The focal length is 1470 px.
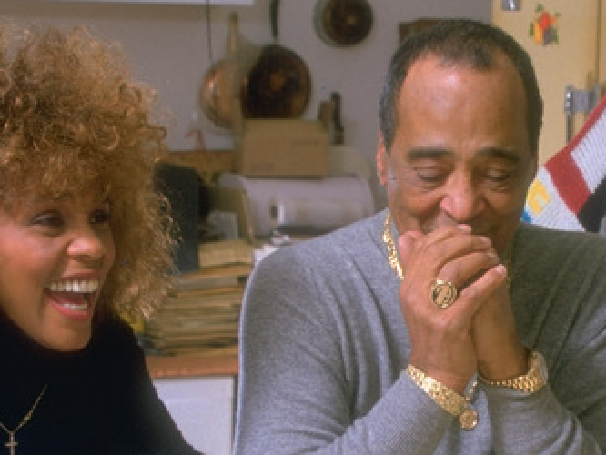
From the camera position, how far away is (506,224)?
1.64 m

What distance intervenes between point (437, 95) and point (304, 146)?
9.26 ft

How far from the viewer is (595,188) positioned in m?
2.19

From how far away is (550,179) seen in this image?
88.1 inches

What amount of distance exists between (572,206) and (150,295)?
69 cm

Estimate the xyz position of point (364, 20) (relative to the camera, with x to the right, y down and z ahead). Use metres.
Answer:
(0.20, -0.66, 4.70)

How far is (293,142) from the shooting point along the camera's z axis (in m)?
4.41

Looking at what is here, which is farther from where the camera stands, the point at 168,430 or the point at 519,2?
the point at 519,2

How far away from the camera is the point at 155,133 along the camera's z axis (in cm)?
184

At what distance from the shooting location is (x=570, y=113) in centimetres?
348

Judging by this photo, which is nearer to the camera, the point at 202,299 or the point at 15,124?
the point at 15,124

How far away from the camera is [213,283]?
385 centimetres

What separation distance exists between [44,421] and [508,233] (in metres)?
0.58

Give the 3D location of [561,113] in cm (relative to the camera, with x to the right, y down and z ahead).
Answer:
(62, -27, 352)

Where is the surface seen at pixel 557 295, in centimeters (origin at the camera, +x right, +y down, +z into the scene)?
(30, 8, 173)

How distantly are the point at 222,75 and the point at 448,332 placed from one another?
3078 mm

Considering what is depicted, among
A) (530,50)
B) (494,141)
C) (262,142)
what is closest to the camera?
(494,141)

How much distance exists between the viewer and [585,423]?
1.69 m

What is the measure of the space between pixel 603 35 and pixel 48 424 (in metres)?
2.06

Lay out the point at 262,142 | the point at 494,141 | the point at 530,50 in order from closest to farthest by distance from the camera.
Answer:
1. the point at 494,141
2. the point at 530,50
3. the point at 262,142

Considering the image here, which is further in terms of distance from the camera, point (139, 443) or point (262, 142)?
point (262, 142)

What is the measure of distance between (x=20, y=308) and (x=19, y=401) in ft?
0.37

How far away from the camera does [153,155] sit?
186cm
